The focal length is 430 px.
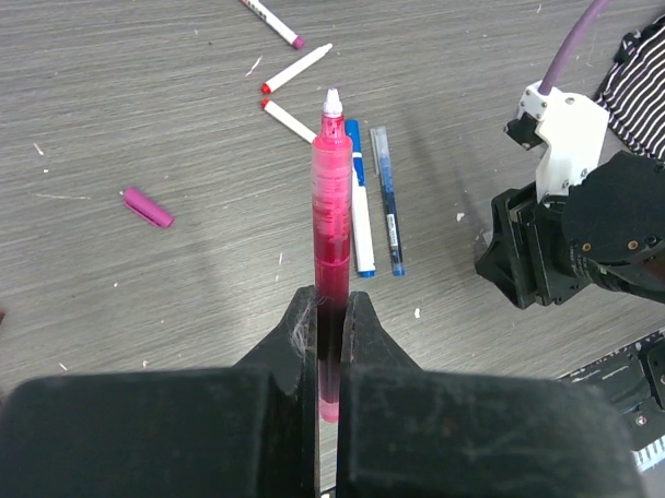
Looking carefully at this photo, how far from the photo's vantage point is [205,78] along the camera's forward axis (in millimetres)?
367

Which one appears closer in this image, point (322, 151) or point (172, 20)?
point (322, 151)

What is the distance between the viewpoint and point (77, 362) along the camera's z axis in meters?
0.32

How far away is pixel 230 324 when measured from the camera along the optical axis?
35.3cm

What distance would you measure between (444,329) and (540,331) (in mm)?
113

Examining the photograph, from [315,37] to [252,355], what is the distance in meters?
0.38

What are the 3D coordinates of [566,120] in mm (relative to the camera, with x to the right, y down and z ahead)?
(154, -85, 279)

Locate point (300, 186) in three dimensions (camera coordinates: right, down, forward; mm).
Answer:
(-29, -56, 382)

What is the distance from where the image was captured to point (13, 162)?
31.9 cm

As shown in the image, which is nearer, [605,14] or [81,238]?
[81,238]

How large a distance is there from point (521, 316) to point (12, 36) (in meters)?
0.51

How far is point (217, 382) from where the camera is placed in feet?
0.12

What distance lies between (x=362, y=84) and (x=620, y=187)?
0.860 feet

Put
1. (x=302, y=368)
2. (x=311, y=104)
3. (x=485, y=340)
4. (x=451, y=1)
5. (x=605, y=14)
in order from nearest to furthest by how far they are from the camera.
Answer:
(x=302, y=368), (x=311, y=104), (x=485, y=340), (x=451, y=1), (x=605, y=14)

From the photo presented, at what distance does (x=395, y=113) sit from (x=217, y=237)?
0.21 m

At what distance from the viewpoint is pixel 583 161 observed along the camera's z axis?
29.4 cm

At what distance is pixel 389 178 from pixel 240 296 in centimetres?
17.3

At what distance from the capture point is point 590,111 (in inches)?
11.13

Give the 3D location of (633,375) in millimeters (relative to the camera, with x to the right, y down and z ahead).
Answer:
(333, 140, 468)

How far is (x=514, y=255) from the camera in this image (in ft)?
1.09

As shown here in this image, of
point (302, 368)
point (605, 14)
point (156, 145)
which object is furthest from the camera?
point (605, 14)

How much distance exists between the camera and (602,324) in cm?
46.4

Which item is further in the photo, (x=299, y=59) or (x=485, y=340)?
(x=485, y=340)
